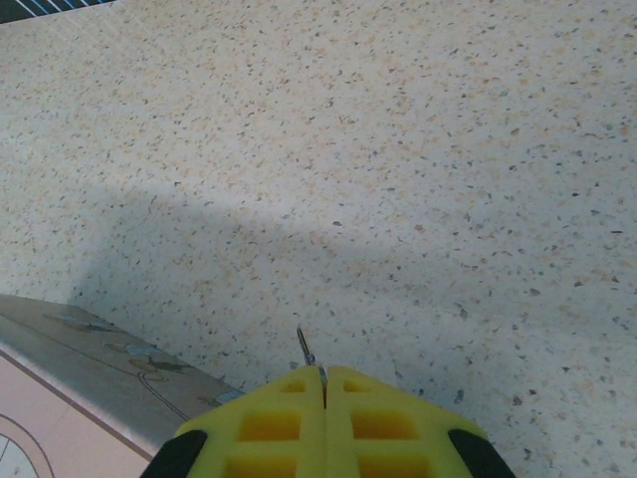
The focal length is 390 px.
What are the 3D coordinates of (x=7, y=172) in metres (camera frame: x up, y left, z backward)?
(0.057, 0.252, -0.310)

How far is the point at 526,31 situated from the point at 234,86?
0.546ft

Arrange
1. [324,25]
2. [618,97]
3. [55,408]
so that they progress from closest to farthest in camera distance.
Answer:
[55,408] → [618,97] → [324,25]

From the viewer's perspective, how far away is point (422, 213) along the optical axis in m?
0.179

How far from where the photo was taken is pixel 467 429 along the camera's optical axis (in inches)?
2.50

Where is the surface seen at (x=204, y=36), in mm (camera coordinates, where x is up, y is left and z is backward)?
(146, 82, -274)

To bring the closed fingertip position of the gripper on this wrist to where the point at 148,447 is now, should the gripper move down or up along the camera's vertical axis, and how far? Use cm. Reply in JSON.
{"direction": "down", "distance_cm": 1.9}

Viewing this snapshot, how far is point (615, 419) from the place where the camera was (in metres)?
0.133

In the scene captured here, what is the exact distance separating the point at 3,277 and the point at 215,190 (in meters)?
0.177

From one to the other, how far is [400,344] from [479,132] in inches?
4.09

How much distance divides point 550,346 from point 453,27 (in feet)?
0.538

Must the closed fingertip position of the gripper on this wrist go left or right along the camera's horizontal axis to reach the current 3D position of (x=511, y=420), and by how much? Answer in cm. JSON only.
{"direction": "right", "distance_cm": 7.0}

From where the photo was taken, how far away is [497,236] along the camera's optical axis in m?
0.165

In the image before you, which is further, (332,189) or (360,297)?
(332,189)

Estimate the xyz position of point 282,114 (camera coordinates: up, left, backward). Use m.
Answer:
(0.075, 0.022, -0.227)

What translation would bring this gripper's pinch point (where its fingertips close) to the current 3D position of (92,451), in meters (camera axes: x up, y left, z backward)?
(-0.022, 0.064, -0.012)

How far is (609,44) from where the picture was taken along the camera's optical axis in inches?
6.78

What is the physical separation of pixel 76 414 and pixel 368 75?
20.0 centimetres

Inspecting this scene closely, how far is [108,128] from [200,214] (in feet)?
0.396

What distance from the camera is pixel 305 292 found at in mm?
188

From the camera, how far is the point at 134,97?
0.923 feet

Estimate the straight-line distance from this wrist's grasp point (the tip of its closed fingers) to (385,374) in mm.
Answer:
78

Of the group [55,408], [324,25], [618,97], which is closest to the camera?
[55,408]

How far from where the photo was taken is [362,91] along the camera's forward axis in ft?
0.694

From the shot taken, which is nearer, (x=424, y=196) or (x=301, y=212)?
(x=424, y=196)

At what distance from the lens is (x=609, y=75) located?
0.552 ft

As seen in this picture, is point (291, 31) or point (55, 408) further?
point (291, 31)
